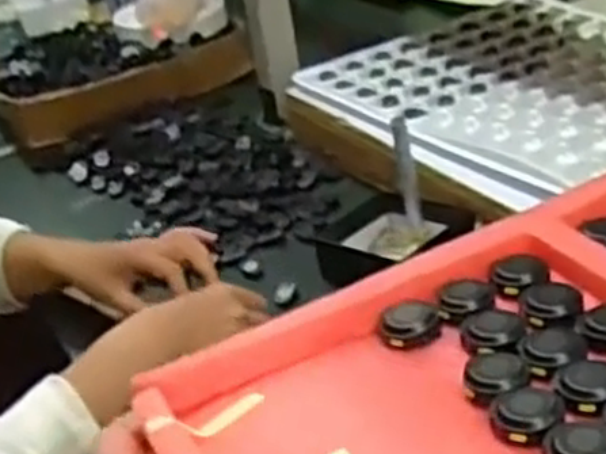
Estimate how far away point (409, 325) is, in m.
0.499
